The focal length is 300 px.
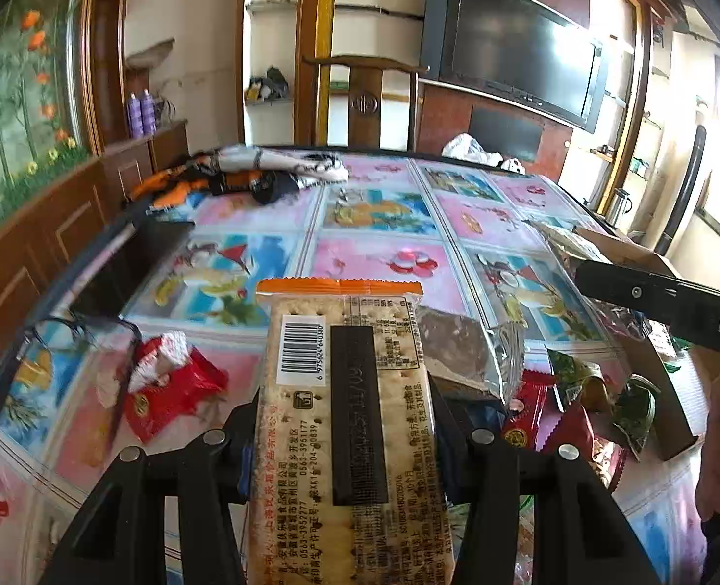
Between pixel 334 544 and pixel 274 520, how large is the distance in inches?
0.68

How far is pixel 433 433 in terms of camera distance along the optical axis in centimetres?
8.3

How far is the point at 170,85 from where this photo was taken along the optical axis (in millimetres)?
1098

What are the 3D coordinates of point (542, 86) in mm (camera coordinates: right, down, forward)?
(1031, -1151, 1152)

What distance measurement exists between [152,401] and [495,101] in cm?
184.5

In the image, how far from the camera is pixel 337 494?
0.068m

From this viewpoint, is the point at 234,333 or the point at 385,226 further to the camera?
the point at 385,226

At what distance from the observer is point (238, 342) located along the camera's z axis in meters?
0.191

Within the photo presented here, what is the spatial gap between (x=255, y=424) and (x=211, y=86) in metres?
1.735

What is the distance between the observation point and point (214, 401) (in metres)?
0.155

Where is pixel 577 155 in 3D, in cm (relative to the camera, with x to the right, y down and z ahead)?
(153.1, -96.6, 154.5)

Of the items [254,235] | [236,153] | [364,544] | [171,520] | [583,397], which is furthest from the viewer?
[236,153]

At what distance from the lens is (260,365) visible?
0.587 ft

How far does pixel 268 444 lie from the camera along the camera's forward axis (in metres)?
0.075

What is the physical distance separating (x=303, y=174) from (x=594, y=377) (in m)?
0.394

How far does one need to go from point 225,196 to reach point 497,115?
64.50 inches

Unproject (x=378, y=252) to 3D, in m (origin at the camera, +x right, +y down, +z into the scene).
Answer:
(0.017, -0.038, 0.284)

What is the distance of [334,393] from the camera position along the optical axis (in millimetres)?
88

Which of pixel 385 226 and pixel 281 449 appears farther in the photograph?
pixel 385 226

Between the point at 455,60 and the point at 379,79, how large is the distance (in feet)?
1.837

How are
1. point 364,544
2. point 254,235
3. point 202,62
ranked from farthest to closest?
point 202,62 > point 254,235 > point 364,544

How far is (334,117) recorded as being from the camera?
1.349m

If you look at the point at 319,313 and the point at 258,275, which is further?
the point at 258,275
